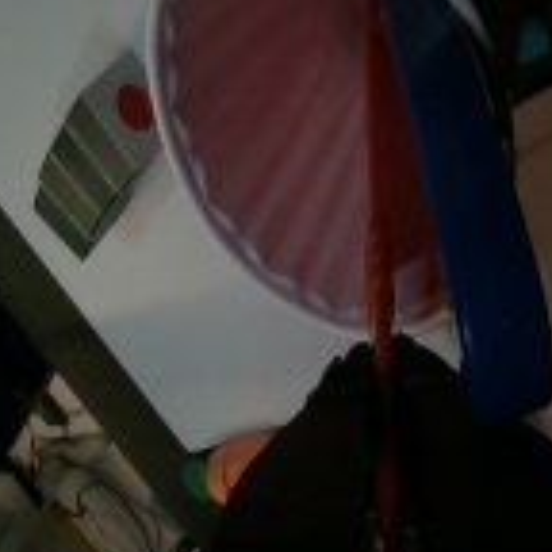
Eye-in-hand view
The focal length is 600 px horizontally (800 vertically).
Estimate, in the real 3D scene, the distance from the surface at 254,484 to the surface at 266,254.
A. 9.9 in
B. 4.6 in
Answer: B
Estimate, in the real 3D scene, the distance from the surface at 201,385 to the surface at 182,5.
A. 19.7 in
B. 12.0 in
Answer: B
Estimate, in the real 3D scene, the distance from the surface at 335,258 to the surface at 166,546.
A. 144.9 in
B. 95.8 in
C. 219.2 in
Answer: B
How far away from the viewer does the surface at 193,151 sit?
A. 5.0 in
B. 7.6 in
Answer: B
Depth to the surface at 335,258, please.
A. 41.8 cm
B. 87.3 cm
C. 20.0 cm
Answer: C
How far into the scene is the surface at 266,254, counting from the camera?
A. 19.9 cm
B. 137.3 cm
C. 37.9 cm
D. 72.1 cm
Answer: A
